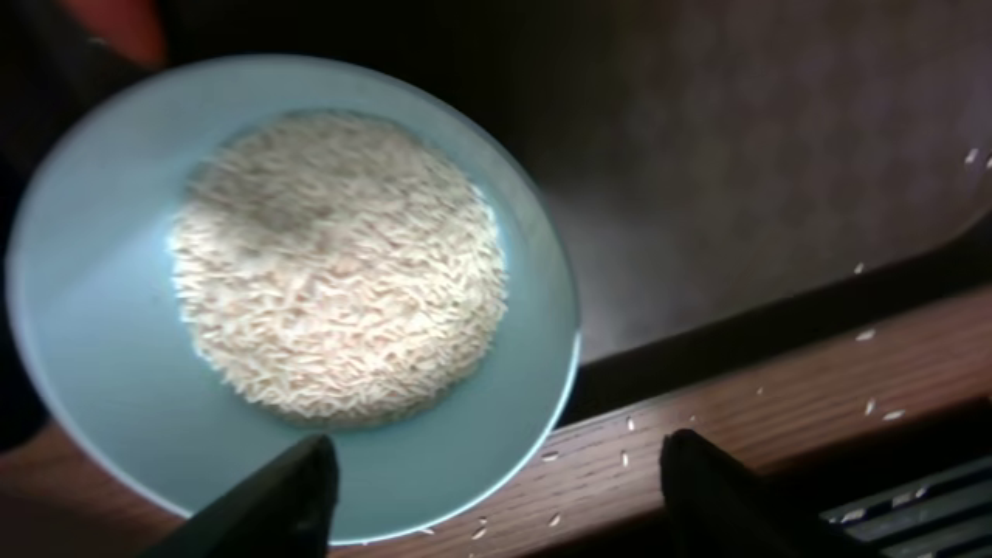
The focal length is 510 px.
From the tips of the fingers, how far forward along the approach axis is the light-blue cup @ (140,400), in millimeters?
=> 28
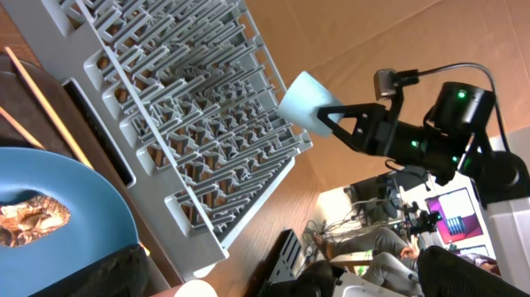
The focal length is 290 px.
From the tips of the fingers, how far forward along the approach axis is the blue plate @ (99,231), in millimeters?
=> 187
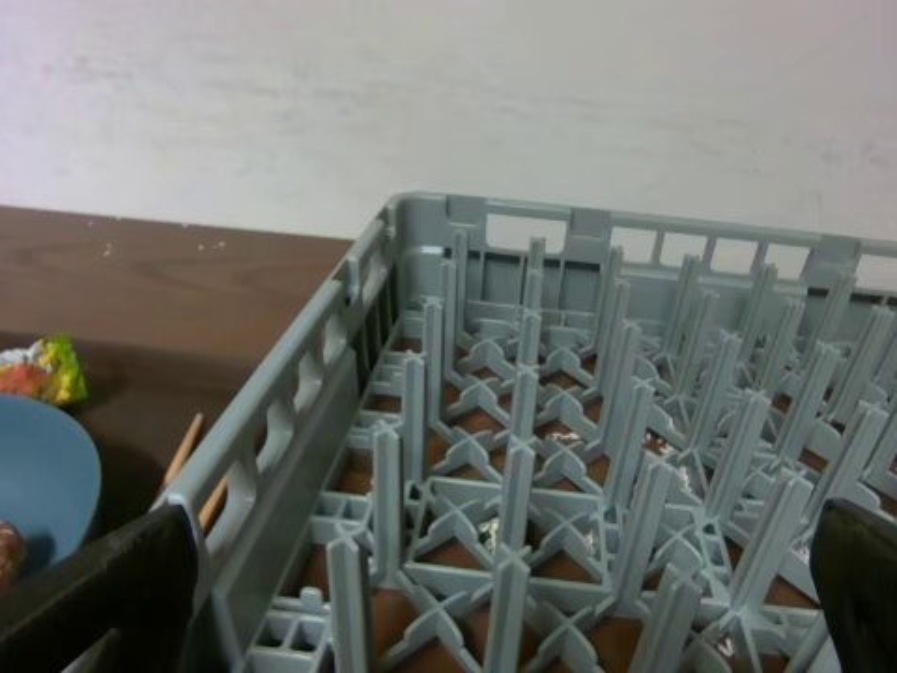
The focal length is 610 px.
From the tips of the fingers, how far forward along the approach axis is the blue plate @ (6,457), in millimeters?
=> 163
